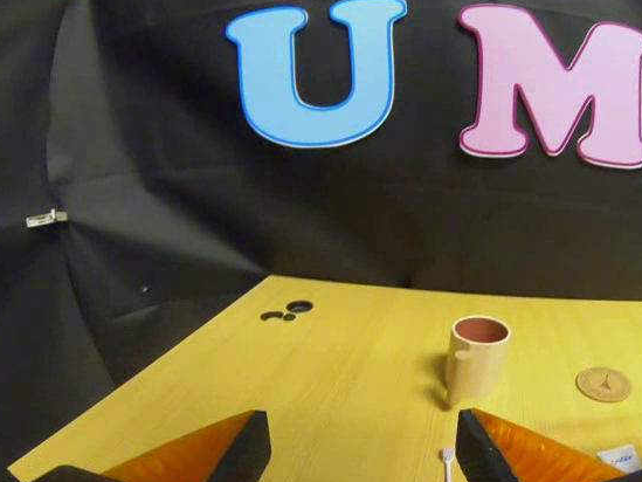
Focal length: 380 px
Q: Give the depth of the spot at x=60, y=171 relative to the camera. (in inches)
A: Around 24.5 in.
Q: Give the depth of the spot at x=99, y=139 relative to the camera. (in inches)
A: Around 26.5 in.
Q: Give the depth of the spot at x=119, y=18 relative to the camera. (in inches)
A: Around 24.6 in.
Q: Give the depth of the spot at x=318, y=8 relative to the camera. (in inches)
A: Around 21.5 in.
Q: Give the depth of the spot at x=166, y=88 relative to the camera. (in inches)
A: Around 26.2 in.
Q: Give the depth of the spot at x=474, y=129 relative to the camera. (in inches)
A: Around 22.0 in.
